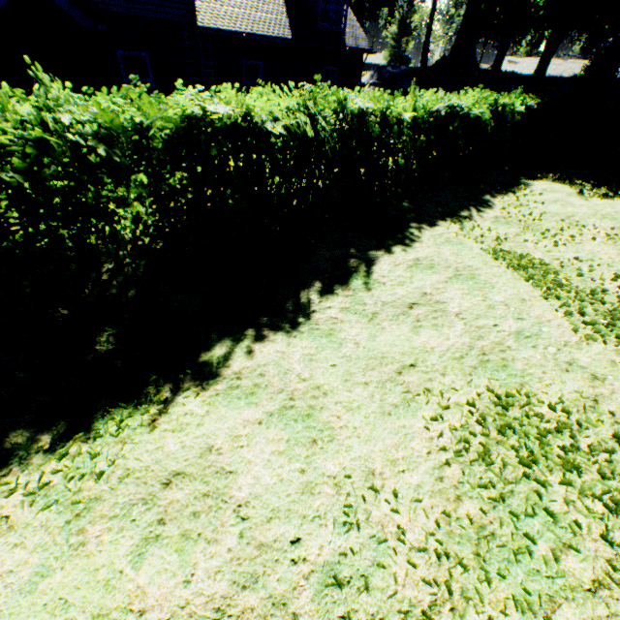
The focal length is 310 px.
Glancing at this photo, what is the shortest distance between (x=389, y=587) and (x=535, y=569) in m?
1.20

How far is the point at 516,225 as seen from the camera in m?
8.08

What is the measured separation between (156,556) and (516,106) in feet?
49.9

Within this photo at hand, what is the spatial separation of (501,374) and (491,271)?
2.50m

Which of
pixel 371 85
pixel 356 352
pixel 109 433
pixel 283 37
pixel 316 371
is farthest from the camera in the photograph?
pixel 371 85

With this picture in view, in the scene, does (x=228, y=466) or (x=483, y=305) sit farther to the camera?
(x=483, y=305)

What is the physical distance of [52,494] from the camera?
8.90 ft

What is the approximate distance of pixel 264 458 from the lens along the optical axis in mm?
2947

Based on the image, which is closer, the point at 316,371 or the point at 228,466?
the point at 228,466

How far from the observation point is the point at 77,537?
2.48 metres

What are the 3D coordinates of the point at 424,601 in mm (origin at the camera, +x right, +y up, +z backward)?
(832, -2109, -2246)

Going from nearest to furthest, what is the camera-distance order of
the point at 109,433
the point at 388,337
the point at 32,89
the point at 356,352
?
1. the point at 109,433
2. the point at 356,352
3. the point at 388,337
4. the point at 32,89

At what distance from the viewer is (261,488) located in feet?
8.95

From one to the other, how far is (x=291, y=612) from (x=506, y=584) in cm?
164

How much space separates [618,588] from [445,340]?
2.76m

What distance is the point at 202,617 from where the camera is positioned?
212cm

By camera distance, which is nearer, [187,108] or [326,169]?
[187,108]

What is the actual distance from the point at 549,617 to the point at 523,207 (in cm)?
943

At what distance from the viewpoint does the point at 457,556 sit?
2.47 meters

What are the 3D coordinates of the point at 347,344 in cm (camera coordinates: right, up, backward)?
(53, -49, -438)

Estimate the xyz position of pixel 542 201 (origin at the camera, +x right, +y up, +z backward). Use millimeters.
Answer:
(6617, 3068, -8805)

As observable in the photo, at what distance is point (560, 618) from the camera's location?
2.22m

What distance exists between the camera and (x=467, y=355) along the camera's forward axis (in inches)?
170
